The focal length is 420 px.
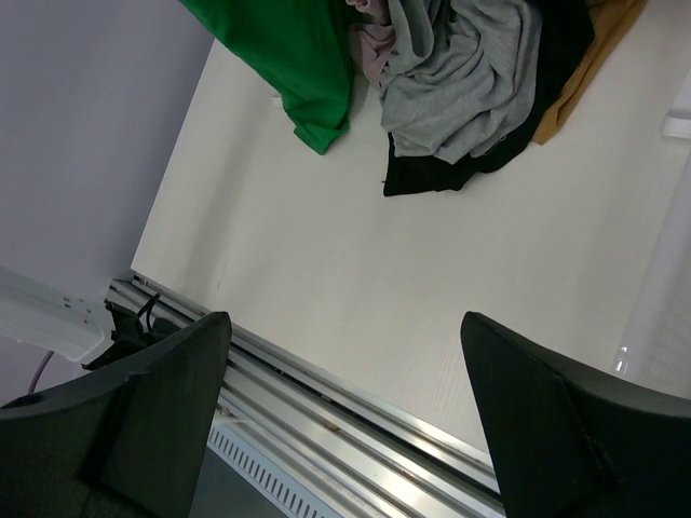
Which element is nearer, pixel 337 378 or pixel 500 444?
pixel 500 444

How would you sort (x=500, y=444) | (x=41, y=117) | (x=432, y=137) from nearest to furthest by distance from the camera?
1. (x=500, y=444)
2. (x=432, y=137)
3. (x=41, y=117)

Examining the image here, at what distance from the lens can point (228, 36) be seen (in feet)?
1.461

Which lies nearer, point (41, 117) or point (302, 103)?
point (302, 103)

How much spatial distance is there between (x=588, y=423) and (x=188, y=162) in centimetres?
82.5

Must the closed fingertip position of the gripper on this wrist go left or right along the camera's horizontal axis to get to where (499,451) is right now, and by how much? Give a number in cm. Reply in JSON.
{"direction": "right", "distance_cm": 4.2}

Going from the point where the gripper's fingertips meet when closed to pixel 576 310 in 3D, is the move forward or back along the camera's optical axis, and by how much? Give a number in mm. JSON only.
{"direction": "forward", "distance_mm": 212}

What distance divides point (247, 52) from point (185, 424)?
461mm

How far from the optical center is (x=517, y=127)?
16.51 inches

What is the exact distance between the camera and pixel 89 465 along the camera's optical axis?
6.8cm

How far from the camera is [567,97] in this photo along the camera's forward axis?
0.390 m

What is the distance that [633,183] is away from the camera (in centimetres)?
35.8

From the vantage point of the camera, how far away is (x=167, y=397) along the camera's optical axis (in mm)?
97

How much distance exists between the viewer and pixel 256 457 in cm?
52.7

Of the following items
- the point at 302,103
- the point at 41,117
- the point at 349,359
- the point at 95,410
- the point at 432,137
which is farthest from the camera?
the point at 41,117

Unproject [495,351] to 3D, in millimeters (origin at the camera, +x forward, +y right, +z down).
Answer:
(116, 40, 24)

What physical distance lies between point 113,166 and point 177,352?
83.1 cm

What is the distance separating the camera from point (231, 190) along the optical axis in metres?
0.688

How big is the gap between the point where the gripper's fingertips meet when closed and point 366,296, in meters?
0.341

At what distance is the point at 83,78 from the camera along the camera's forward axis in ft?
2.379

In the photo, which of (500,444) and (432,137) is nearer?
(500,444)

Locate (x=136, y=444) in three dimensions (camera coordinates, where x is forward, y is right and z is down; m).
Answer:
(0.084, -0.043, 0.036)

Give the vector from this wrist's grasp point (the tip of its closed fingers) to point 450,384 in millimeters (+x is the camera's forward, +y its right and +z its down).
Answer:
(260, 100, 98)

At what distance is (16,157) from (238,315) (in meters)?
0.461

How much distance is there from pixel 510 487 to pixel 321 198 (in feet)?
1.604

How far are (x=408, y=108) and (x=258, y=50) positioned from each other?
181 millimetres

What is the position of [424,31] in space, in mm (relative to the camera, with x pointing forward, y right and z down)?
(412, 74, -228)
